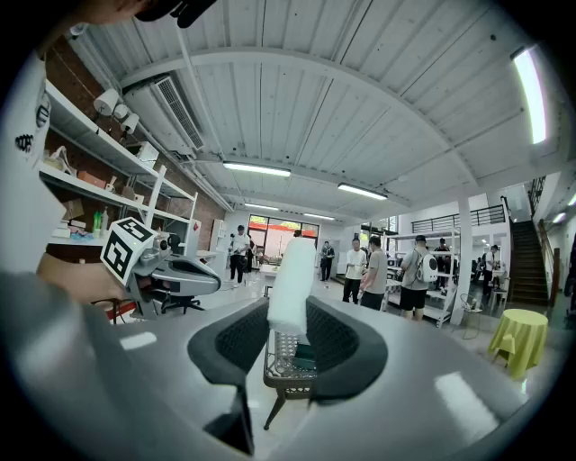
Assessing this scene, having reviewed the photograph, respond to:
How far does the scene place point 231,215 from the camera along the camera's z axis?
497.4cm

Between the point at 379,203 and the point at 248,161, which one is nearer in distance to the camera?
the point at 248,161

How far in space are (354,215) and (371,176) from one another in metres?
2.362

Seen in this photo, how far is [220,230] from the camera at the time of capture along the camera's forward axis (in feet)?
15.288

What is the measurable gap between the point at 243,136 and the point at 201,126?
0.702m

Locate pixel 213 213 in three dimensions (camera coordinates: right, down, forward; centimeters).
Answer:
(-264.5, -58.2, 446.6)

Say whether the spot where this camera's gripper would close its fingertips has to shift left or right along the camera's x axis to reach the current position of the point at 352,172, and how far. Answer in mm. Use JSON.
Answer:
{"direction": "right", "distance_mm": 1306}

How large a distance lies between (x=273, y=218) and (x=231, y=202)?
5.584 ft

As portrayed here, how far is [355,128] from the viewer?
1443 mm

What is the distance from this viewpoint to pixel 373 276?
171.9 cm

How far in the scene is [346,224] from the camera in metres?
5.097

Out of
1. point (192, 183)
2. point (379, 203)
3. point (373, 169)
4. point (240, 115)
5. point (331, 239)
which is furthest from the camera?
point (331, 239)

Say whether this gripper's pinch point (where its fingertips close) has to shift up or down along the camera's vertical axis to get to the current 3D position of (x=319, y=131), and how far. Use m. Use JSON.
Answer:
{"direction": "up", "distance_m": 1.443}

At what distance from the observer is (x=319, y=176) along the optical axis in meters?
2.593

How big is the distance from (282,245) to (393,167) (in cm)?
407.1

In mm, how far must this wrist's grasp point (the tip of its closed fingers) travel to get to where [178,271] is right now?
175

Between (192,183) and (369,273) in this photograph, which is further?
(192,183)

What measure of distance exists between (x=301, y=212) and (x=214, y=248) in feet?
11.203

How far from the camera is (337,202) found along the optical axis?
13.558 feet

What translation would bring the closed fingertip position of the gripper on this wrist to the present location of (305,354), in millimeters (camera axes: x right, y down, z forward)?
(103, 629, 483)

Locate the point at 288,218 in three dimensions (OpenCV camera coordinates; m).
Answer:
(0.011, -0.443, 5.040)

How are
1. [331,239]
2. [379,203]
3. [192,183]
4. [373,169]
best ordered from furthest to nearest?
[331,239], [379,203], [192,183], [373,169]

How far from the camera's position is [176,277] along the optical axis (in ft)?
0.513

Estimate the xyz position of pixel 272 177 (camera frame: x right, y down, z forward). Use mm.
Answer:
(-388, -1281, 3183)

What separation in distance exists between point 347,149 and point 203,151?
2687 millimetres

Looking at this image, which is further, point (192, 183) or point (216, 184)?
point (216, 184)

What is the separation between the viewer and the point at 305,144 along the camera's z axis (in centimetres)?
196.0
